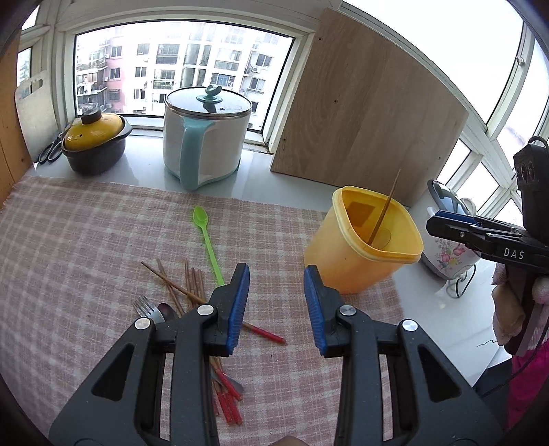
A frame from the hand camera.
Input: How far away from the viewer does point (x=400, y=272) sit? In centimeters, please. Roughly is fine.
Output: approximately 40 centimeters
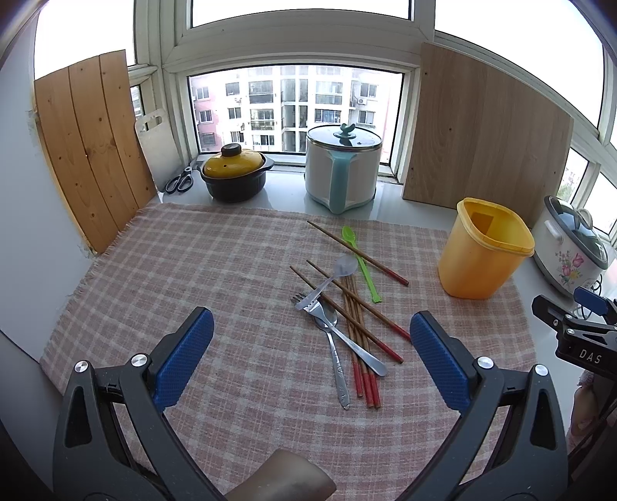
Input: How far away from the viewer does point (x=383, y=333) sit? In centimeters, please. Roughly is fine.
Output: approximately 31 centimeters
